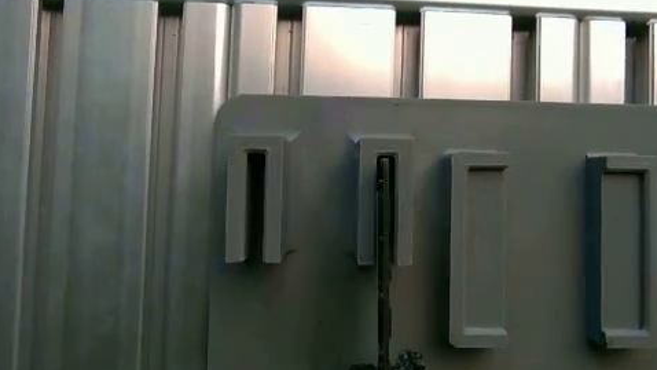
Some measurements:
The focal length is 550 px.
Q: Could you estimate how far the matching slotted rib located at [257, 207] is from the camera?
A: 16.0 centimetres.
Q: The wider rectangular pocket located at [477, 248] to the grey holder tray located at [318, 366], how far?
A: 6.2 centimetres.
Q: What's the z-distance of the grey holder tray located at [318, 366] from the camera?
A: 17.0 centimetres.
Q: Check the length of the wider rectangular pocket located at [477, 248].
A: 5.8 centimetres.
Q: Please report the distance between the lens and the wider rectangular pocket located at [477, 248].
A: 16.5 centimetres.
